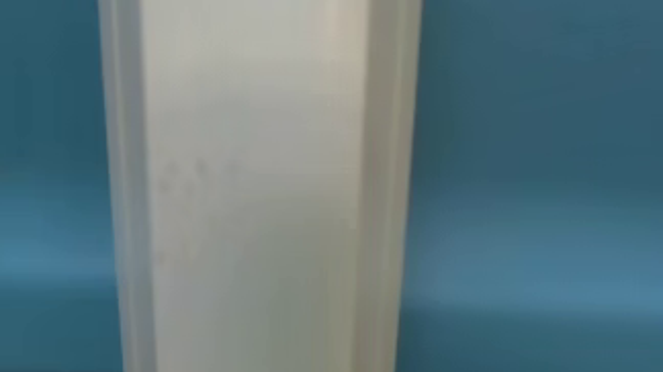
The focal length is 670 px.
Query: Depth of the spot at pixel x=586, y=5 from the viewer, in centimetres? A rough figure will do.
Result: approximately 8 cm
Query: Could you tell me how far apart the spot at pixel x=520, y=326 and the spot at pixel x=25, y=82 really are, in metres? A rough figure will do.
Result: approximately 0.06 m
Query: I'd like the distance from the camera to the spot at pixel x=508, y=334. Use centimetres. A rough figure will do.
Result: approximately 8 cm
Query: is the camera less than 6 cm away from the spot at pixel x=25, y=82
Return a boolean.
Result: false
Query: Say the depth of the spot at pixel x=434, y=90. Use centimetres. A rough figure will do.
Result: approximately 8 cm
